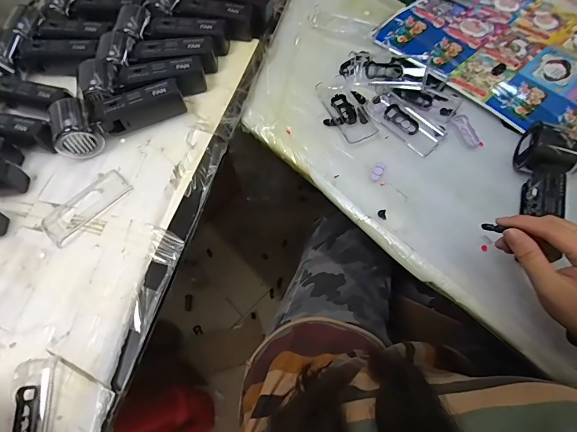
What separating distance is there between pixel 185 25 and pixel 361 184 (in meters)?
0.34

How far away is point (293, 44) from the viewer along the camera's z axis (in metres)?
0.54

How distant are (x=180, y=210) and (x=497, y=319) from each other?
1.238 ft

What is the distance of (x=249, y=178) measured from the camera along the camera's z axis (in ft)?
4.09

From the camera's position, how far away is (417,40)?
1.757ft

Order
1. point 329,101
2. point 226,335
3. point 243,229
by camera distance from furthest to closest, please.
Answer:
point 243,229 → point 226,335 → point 329,101

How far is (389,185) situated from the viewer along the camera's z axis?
439 mm

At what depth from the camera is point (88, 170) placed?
45.8 cm

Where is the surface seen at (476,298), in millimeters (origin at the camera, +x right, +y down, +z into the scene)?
(206, 90, 384)

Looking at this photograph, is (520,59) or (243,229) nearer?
(520,59)

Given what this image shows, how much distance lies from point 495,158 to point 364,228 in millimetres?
196

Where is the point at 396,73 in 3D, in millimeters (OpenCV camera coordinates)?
(152, -200, 491)

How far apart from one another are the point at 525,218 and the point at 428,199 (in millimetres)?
130

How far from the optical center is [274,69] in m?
0.52

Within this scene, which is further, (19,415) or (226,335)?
(226,335)

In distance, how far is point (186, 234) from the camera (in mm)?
416

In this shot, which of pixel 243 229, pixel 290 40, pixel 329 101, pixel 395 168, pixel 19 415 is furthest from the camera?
pixel 243 229

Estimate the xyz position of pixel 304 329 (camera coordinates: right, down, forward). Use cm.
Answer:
(2.4, 16.6, 51.1)

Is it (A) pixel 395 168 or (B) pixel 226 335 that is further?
(B) pixel 226 335

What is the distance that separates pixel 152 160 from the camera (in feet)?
1.49

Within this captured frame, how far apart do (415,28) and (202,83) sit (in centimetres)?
33.9

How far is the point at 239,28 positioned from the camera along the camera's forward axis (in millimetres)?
520

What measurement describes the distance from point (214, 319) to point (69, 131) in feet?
2.78
